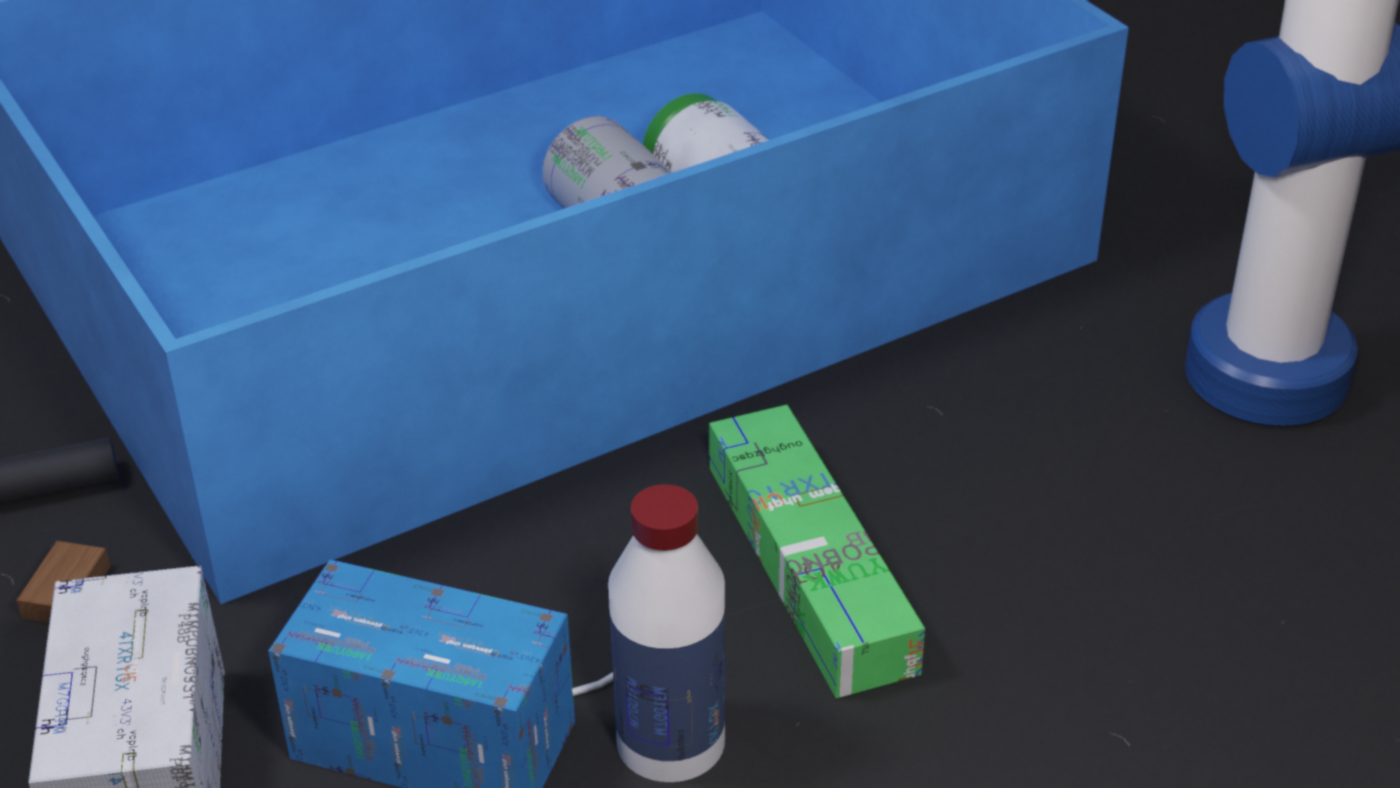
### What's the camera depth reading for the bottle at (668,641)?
94.4 cm.

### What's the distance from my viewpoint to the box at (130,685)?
95.4 cm.

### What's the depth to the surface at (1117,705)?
104.2 cm.

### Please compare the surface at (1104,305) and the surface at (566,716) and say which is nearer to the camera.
The surface at (566,716).

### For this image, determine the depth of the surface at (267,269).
133.8 cm.

